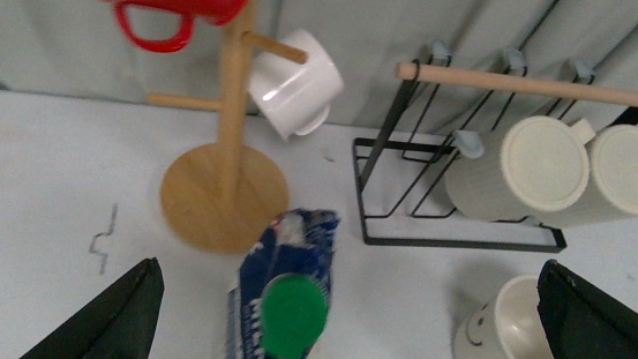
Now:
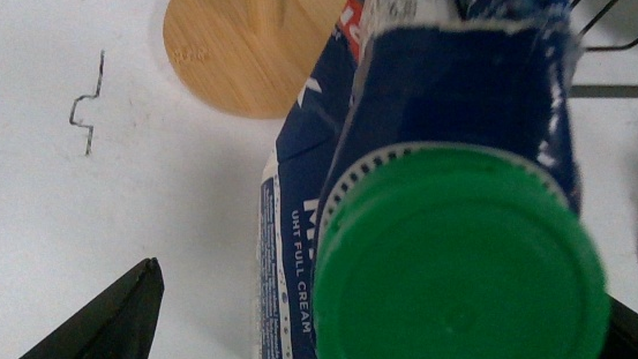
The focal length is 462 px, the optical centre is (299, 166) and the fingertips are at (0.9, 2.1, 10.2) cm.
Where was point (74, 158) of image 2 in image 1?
[92, 275]
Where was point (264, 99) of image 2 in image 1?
[224, 241]
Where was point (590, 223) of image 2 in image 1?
[421, 324]
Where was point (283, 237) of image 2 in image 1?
[241, 318]
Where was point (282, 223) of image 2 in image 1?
[240, 311]
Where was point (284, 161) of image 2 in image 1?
[243, 279]
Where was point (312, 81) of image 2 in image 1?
[259, 243]
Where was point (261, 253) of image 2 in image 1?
[227, 328]
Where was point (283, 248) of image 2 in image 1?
[240, 323]
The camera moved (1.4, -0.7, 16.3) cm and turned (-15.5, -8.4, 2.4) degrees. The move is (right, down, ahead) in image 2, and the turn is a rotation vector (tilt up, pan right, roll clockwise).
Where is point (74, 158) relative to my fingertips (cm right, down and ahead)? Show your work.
In image 1: (92, 275)
Lens distortion: small
With the camera's turn undone = (92, 275) rotated by (15.5, 8.4, -2.4) degrees = (175, 152)
Disparity in x = 175 - 74 = 101 px
Pixels from centre = 175 - 299 = -124 px
Depth = (focal length * move right - pixels from centre * move ahead) / disparity = (462 * 1.4 - (-124) * 16.3) / 101 = (646.8 - (-2021.2)) / 101 = 2668 / 101 = 26.4 cm
Right of the camera ≈ -13.0 cm
Down from the camera ≈ -0.4 cm
Offset = (right, down, depth) - fingertips = (-13.0, -0.4, 26.4) - (0.9, 2.1, 10.2) = (-13.9, -2.5, 16.2) cm
Is that point where the fingertips would close? no
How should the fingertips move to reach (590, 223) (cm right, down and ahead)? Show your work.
In image 1: (421, 324)
Lens distortion: small
With the camera's turn undone = (421, 324) rotated by (15.5, 8.4, -2.4) degrees = (493, 191)
Disparity in x = 493 - 590 = -97 px
Pixels from centre = 493 - 299 = 194 px
Depth = (focal length * move right - pixels from centre * move ahead) / disparity = (462 * 1.4 - 194 * 16.3) / (-97) = (646.8 - 3162.2) / (-97) = -2515.4 / (-97) = 25.9 cm
Right of the camera ≈ 16.5 cm
Down from the camera ≈ 3.2 cm
Offset = (right, down, depth) - fingertips = (16.5, 3.2, 25.9) - (0.9, 2.1, 10.2) = (15.6, 1.1, 15.7) cm
Is that point where the fingertips would close? no
